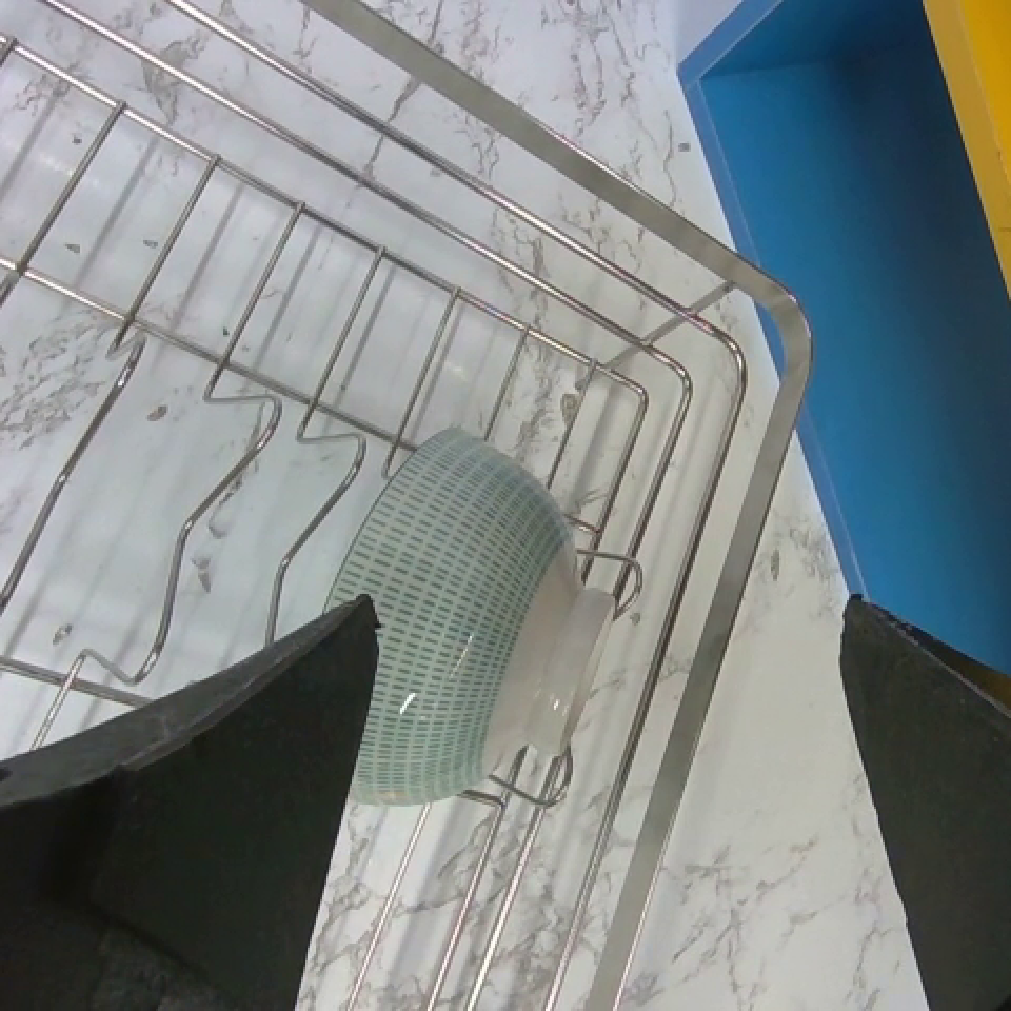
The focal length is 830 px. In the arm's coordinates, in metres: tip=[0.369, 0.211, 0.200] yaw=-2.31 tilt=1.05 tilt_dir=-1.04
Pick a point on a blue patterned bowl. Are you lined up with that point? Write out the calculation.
Blue patterned bowl: at (496, 630)
Going straight down, the gripper lands at: (496, 617)
Gap right in the picture: about 0.000 m
Gap up in the picture: about -0.003 m
Picture right, in the arm's axes = (cos(yaw), sin(yaw)) = (cos(-2.31), sin(-2.31)) = (-0.674, -0.739)
Picture up, in the arm's axes = (-sin(yaw), cos(yaw)) = (0.739, -0.674)
Move = gap right * picture right + gap up * picture up = 0.000 * (-0.674, -0.739) + (-0.003) * (0.739, -0.674) = (-0.002, 0.002) m
Goal = tip + move = (0.369, 0.211) + (-0.002, 0.002) = (0.367, 0.213) m
Distance to move = sqrt((-0.002)^2 + 0.002^2) = 0.003 m
Lined up (within 0.02 m)? 0.003 < 0.02, so yes
